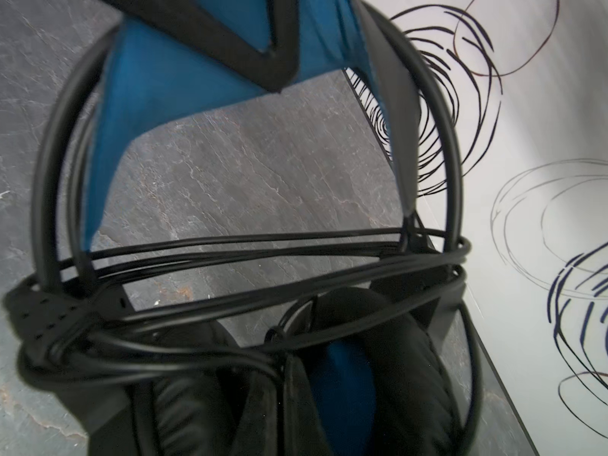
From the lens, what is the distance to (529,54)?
1.281ft

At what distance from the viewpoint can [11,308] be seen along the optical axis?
0.075m

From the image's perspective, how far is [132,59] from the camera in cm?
7.0

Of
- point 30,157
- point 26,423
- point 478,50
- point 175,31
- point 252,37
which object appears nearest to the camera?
point 175,31

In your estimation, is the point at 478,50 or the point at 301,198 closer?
the point at 301,198

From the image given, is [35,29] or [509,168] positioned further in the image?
[509,168]

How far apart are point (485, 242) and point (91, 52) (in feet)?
1.923

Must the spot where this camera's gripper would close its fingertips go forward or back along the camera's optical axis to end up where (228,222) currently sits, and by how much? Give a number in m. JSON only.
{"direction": "forward", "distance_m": 0.217}

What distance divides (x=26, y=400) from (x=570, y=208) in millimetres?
667

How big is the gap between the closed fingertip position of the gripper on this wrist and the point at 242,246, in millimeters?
233

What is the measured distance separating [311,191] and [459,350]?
378mm

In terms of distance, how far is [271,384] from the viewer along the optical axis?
0.079m

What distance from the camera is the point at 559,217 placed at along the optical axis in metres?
0.425

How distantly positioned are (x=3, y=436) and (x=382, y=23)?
1.132 ft

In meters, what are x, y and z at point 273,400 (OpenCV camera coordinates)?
(-0.009, 0.046, 0.073)

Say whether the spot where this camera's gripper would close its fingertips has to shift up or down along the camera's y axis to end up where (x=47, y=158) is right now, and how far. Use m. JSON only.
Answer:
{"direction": "up", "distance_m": 0.071}

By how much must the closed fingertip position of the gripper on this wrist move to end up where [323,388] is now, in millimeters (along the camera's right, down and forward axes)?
(19, 14, 16)

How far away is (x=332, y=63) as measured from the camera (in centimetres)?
10.1

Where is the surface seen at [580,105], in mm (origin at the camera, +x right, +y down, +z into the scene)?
(358, -150, 375)

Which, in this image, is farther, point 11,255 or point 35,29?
point 35,29

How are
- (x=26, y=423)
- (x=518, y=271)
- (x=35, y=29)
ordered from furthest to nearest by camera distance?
1. (x=518, y=271)
2. (x=35, y=29)
3. (x=26, y=423)

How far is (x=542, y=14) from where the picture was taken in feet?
1.212

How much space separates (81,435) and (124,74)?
0.273 metres

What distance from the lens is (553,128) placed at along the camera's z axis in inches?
15.71

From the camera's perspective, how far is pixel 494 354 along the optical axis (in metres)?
0.551

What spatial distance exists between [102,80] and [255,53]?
0.166 feet

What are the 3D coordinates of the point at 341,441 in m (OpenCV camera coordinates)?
(0.014, 0.077, 0.101)
